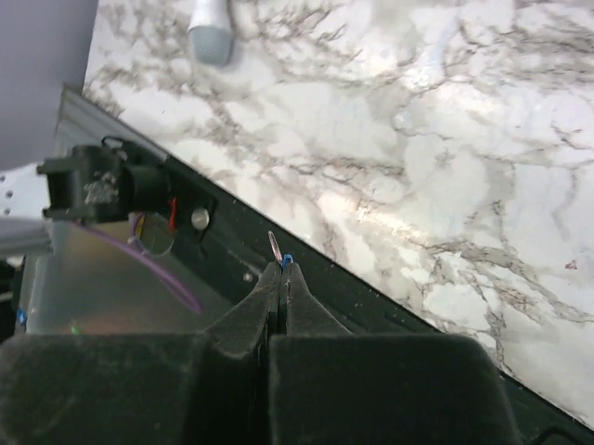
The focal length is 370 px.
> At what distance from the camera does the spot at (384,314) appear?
Depth: 14.5 in.
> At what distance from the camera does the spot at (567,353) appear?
Depth: 11.5 in.
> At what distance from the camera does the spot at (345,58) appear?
Depth: 14.1 in.
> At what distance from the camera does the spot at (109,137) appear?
Depth: 20.0 in.
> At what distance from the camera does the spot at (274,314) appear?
Depth: 3.8 in.
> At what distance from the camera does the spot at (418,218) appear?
Depth: 13.4 in.
